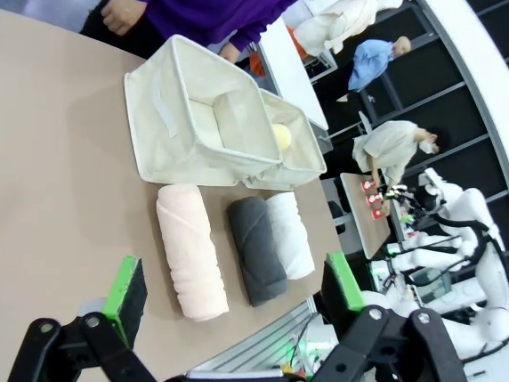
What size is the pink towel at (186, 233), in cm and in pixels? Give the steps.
Physical size: about 21.5 cm
Edges: (175, 184), (206, 319)
Size in pixels = sqrt((206 - 175)^2 + (319 - 184)^2) = 139 px
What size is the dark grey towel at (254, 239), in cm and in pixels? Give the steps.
Physical size: about 20.8 cm
Edges: (243, 198), (270, 299)
Size in pixels = sqrt((270 - 243)^2 + (299 - 198)^2) = 105 px
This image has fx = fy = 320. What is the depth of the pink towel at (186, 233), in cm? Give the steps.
Distance = focal length * physical size / size in pixels = 320 * 21.5 / 139 = 49.5 cm
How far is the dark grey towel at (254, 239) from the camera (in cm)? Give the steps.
Distance = focal length * physical size / size in pixels = 320 * 20.8 / 105 = 63.4 cm
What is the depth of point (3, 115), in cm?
35.6
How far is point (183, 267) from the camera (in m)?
0.47
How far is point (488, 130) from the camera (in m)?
3.36
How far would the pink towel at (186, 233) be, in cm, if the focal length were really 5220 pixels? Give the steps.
Distance = focal length * physical size / size in pixels = 5220 * 21.5 / 139 = 807.4 cm
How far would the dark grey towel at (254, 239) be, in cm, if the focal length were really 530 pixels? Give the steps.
Distance = focal length * physical size / size in pixels = 530 * 20.8 / 105 = 105.0 cm
